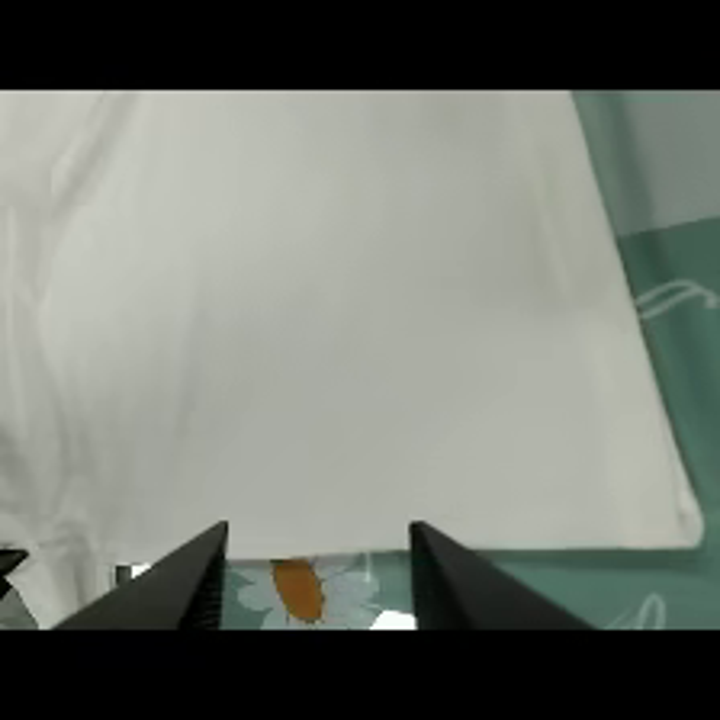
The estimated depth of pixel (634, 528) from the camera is 22.7 cm.
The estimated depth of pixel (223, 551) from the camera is 18.0 cm.
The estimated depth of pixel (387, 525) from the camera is 31.3 cm.
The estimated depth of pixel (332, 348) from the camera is 31.0 cm.
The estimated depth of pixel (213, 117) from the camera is 33.0 cm.
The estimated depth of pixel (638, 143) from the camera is 19.7 cm.
